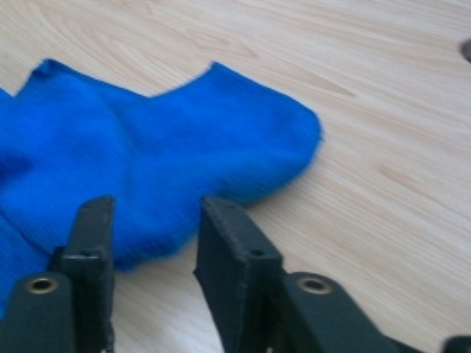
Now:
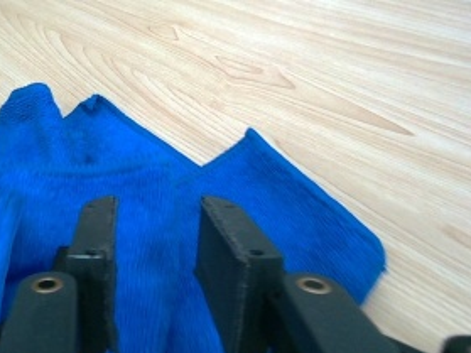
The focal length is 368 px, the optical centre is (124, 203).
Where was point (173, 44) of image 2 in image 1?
[147, 18]
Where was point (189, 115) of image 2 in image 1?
[164, 78]
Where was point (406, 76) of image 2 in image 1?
[350, 50]
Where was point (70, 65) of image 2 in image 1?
[51, 33]
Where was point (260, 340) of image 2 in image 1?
on the gripper
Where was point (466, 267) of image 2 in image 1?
[394, 196]
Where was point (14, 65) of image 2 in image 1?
out of view
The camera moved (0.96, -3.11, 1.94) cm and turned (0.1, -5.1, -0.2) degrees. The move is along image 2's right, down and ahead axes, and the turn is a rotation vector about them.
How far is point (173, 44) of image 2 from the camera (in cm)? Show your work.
Same point in image 1: (147, 18)
Lens distortion: small
With the camera's turn undone = (147, 18) rotated by (-0.1, 5.1, 0.2) degrees = (181, 17)
Parallax in y = 17 - 44 = -27 px
Pixels from centre = 17 - 203 = -186 px
Depth = (focal length * move down - pixels from centre * move ahead) / parallax = (368 * (-3.11) - (-186) * 1.94) / (-27) = (-1144.48 - (-360.84)) / (-27) = -783.64 / (-27) = 29.0 cm
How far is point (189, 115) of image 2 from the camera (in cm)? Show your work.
Same point in image 1: (164, 78)
Lens distortion: small
With the camera's turn undone = (164, 78) rotated by (-0.1, 5.1, 0.2) degrees = (198, 77)
Parallax in y = 77 - 115 = -38 px
Pixels from centre = 77 - 203 = -126 px
Depth = (focal length * move down - pixels from centre * move ahead) / parallax = (368 * (-3.11) - (-126) * 1.94) / (-38) = (-1144.48 - (-244.44)) / (-38) = -900.04 / (-38) = 23.7 cm
